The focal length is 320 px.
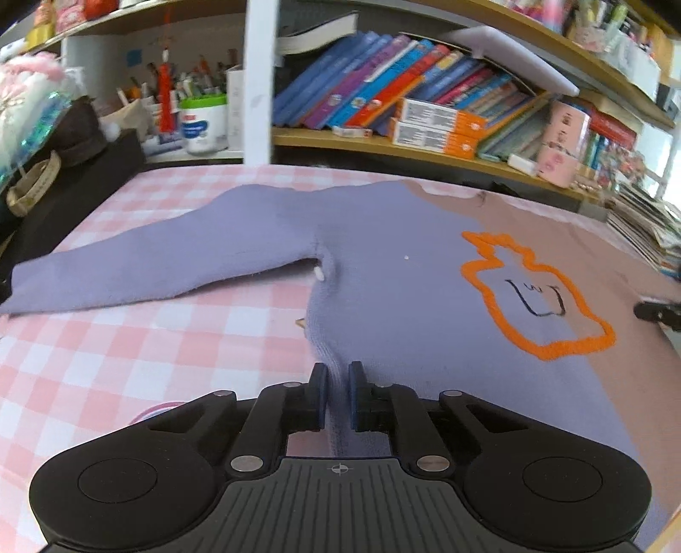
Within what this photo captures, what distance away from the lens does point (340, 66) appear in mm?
418

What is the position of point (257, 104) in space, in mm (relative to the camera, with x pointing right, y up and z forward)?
(-116, 262, 375)

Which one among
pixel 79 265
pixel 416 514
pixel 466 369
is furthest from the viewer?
pixel 79 265

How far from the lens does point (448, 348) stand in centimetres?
18.2

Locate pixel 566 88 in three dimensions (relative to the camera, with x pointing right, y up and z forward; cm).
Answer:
(37.5, 34.2, 34.4)

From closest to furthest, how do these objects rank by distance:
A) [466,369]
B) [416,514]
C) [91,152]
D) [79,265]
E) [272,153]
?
[416,514], [466,369], [79,265], [91,152], [272,153]

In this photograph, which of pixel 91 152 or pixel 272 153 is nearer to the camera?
pixel 91 152

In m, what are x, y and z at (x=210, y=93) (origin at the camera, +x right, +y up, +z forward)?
(-0.252, 0.384, 0.485)

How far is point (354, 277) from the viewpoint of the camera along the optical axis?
226 mm

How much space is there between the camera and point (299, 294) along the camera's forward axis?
0.731ft

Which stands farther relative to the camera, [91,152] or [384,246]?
[91,152]

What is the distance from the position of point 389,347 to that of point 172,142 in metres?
0.53

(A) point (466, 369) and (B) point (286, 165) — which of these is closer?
(A) point (466, 369)

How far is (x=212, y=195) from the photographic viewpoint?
13.41 inches

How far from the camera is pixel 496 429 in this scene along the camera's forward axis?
2.98 inches

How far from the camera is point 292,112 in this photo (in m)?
0.46

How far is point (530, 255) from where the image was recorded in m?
0.30

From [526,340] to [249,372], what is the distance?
0.18m

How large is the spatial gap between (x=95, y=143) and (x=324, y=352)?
42.9 cm

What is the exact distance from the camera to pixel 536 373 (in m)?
0.17

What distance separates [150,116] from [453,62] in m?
0.57

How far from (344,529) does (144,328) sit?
0.622 ft

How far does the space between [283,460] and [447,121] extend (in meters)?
0.51
